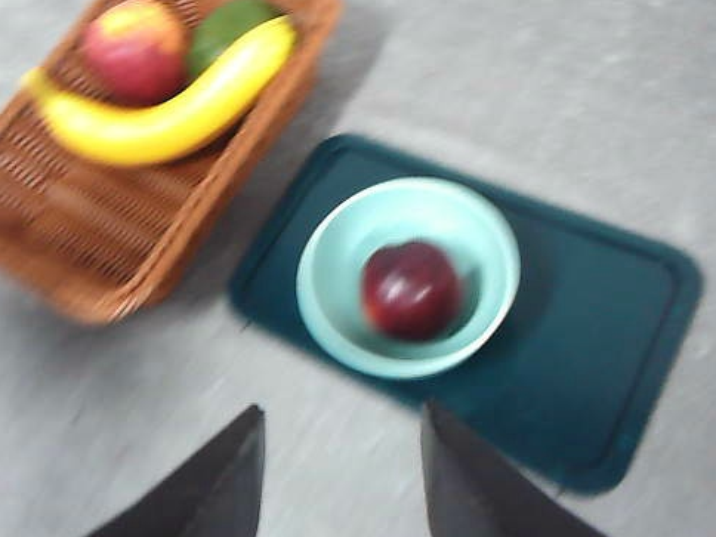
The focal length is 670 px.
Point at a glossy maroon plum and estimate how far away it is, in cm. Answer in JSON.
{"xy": [413, 290], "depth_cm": 36.3}
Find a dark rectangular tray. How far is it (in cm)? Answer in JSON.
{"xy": [595, 373], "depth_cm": 38.1}
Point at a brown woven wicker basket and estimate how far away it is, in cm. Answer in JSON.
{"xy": [64, 230], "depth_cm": 49.1}
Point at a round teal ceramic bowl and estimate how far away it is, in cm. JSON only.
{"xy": [477, 230], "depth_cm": 38.8}
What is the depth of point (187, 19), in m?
0.535
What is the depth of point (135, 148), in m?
0.463
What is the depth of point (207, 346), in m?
0.439
